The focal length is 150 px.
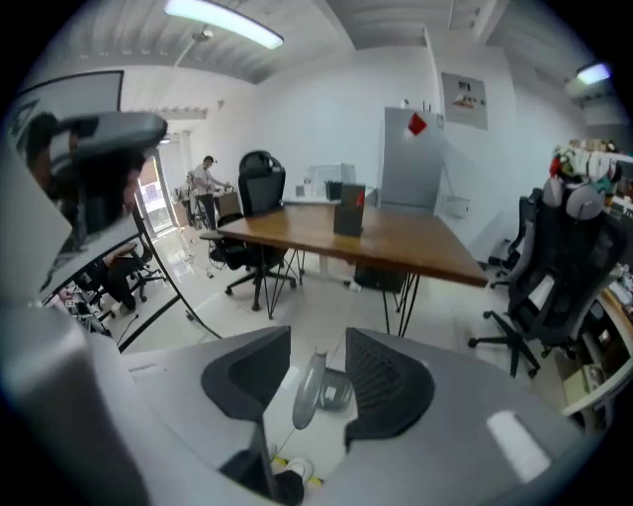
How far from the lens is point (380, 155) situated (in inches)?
50.42

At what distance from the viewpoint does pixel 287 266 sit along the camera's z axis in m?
1.567

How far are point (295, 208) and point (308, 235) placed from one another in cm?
47.4

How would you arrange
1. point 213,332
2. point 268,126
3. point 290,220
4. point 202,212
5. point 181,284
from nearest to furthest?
point 290,220, point 213,332, point 181,284, point 268,126, point 202,212

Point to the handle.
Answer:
(305, 392)

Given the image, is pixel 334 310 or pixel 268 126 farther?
pixel 268 126

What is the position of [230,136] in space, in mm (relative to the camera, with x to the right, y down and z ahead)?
(-1658, -2239, 2185)

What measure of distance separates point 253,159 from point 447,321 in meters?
1.745

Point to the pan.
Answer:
(336, 393)

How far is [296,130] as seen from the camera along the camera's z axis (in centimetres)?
174.4

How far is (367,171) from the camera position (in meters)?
1.651

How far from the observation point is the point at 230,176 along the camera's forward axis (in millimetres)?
2615

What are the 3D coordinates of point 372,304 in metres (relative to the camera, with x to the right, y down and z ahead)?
(0.433, 0.406, 1.114)

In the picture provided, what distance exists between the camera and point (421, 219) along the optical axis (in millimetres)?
620

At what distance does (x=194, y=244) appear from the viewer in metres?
2.247

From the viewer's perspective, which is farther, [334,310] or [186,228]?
[186,228]

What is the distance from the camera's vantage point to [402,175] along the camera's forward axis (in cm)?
107.7

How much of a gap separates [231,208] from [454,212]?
3777 millimetres

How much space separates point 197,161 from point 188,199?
110.8 cm
